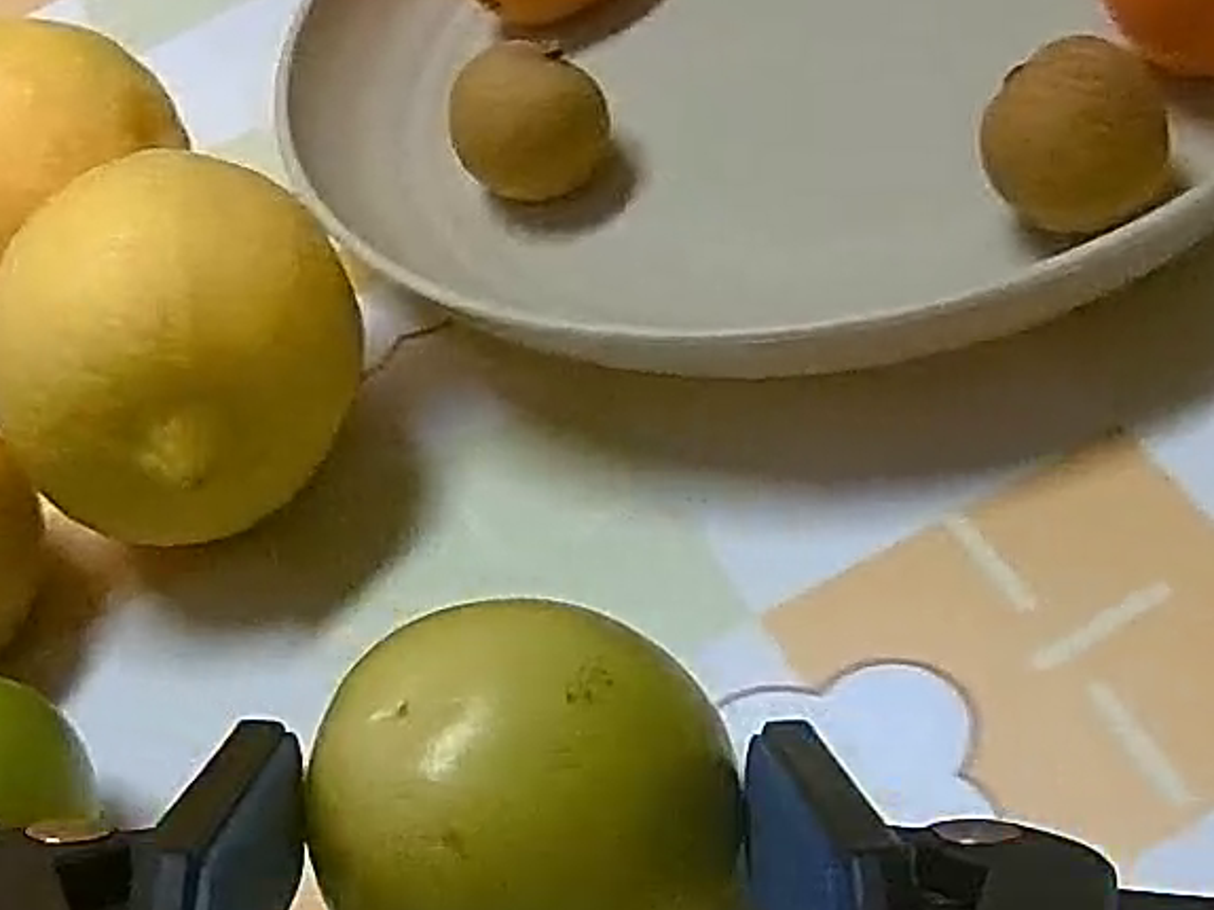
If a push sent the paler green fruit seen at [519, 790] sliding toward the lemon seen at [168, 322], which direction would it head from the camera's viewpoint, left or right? left
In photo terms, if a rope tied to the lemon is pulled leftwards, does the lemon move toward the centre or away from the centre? away from the centre
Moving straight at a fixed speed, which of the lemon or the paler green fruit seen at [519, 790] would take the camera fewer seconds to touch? the paler green fruit
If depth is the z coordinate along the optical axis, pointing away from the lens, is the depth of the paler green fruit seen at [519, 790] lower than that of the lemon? yes
